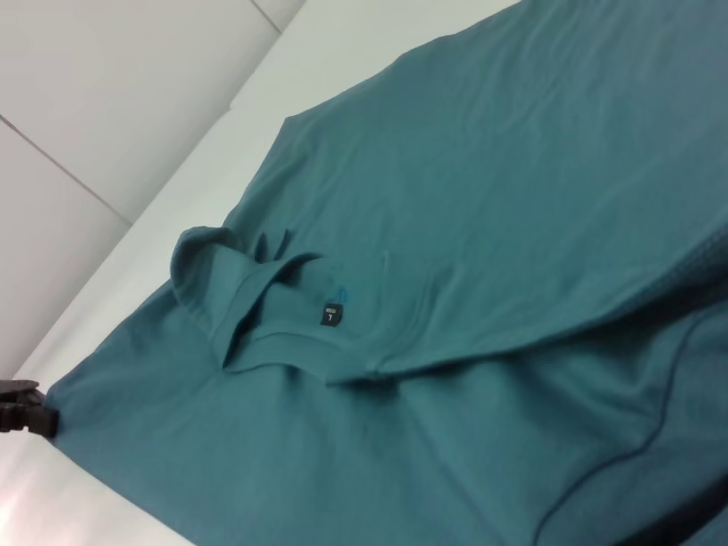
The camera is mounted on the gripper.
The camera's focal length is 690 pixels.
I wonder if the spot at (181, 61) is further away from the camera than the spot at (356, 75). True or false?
True
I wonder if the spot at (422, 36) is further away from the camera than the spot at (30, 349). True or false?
False
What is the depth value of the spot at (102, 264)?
~36.3 inches
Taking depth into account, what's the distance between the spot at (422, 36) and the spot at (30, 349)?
~24.9 inches
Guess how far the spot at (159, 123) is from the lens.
~39.9 inches
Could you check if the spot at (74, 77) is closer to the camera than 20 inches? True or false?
False
